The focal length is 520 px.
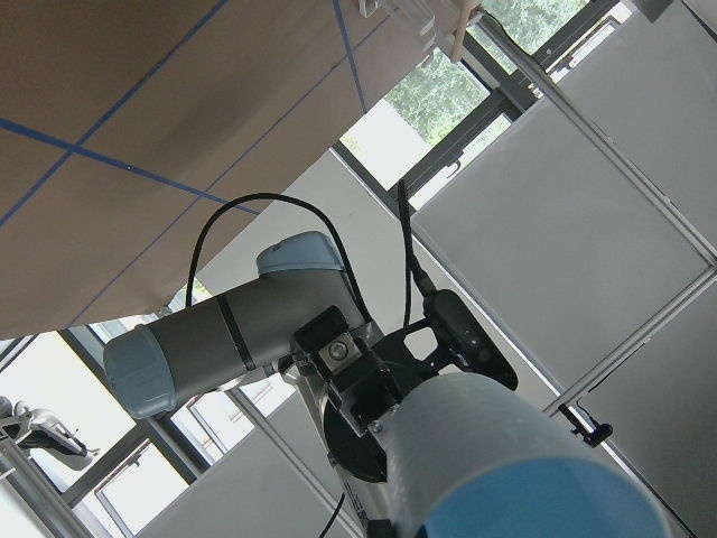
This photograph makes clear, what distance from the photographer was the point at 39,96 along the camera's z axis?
525 millimetres

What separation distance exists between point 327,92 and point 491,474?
3.334ft

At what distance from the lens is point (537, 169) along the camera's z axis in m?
2.594

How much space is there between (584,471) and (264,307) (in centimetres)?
31.9

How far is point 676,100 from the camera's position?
2598 mm

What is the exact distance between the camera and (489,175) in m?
2.621

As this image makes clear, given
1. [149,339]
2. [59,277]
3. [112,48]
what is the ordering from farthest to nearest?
[59,277] → [112,48] → [149,339]

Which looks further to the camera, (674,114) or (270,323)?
(674,114)

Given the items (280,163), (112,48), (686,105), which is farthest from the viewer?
(686,105)

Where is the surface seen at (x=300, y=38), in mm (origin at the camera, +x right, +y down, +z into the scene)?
(-92, -367, 820)

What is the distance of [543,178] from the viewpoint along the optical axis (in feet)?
8.495

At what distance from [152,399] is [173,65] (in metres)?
0.428

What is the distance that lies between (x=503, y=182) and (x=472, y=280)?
0.519m

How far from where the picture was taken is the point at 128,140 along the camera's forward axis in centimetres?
69.9

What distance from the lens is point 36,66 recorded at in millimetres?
492

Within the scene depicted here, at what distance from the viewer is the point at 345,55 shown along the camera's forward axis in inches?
39.29

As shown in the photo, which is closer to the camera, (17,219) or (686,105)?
(17,219)

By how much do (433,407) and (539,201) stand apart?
259.8 centimetres

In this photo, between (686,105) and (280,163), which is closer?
(280,163)

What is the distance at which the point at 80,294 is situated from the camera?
98.1 centimetres

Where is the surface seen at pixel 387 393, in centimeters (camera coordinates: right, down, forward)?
(1.3, 5.7, 24.4)

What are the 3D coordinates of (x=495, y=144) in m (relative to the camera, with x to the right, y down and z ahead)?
(0.683, -0.641, 2.609)

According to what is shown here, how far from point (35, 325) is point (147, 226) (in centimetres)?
26.9
